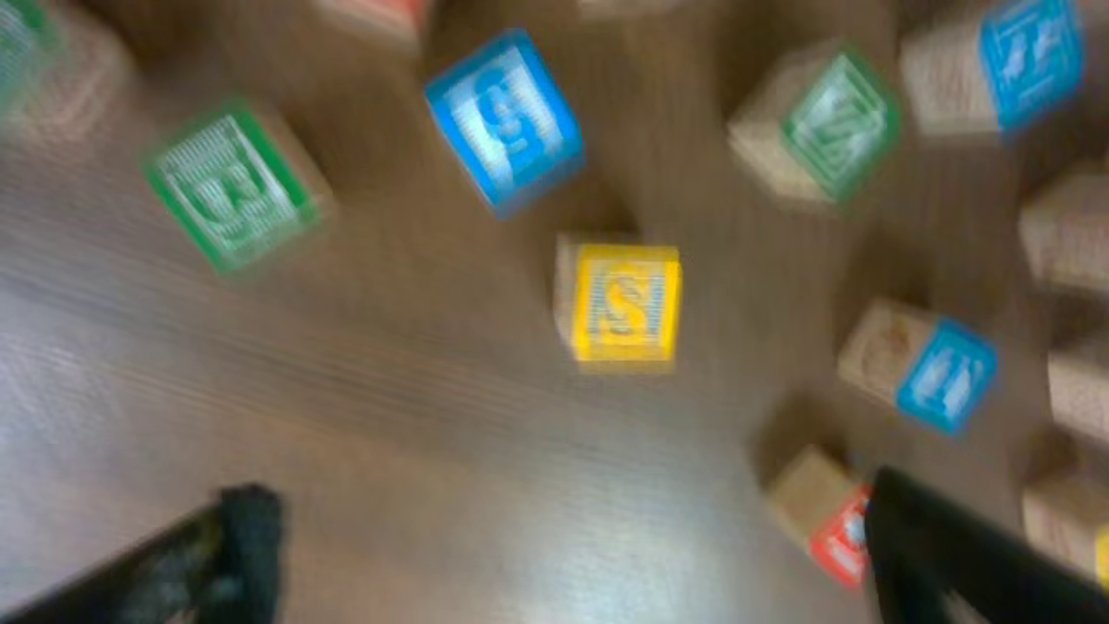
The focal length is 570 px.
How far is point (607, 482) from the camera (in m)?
0.21
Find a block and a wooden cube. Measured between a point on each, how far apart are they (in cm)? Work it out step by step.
Block: at (503, 115), depth ≈ 14.3 cm
Wooden cube: at (818, 500), depth ≈ 20.6 cm
Offset across the image ≈ 16.2 cm
Depth offset = 20.6 - 14.3 = 6.3 cm
Total distance = sqrt(offset across the image^2 + depth offset^2) = sqrt(16.2^2 + 6.3^2) = 17.4 cm
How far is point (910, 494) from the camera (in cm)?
8.1
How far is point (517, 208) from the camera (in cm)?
18.0
